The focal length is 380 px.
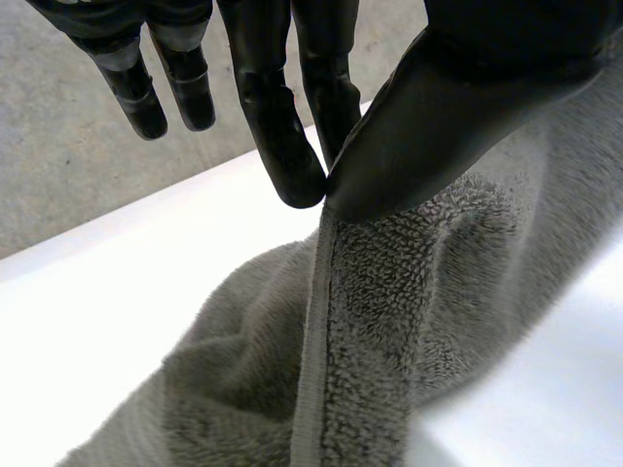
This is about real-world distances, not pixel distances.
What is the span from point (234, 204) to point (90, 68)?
0.318 meters

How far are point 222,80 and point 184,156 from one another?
0.153 metres

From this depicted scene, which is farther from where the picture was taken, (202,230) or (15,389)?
(202,230)

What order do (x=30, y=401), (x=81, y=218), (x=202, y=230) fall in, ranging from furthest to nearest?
(x=81, y=218) → (x=202, y=230) → (x=30, y=401)

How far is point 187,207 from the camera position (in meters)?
0.585

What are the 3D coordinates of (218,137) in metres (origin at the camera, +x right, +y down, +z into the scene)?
(-0.175, -0.185, 0.713)

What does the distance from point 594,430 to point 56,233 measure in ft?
2.363

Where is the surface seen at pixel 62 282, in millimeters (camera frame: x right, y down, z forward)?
(-310, 57, 471)

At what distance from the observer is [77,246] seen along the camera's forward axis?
56.3 centimetres

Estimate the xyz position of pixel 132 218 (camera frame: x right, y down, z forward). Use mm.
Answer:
(-285, -29, 604)

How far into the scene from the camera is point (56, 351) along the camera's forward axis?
1.175ft

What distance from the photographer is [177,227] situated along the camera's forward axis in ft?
1.758

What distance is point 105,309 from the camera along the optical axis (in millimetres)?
403

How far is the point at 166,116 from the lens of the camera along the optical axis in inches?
25.98

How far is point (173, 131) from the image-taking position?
2.207ft

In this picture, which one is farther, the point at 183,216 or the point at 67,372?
the point at 183,216

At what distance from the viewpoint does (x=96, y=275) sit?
0.467 meters

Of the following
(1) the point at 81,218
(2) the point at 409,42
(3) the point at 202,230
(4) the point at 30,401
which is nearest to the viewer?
(4) the point at 30,401

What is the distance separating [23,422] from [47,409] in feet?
0.053

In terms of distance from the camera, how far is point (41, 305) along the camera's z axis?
1.423ft

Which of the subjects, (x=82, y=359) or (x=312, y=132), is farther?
(x=312, y=132)

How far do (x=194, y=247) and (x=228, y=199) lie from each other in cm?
12.1

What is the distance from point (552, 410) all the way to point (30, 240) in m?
0.719
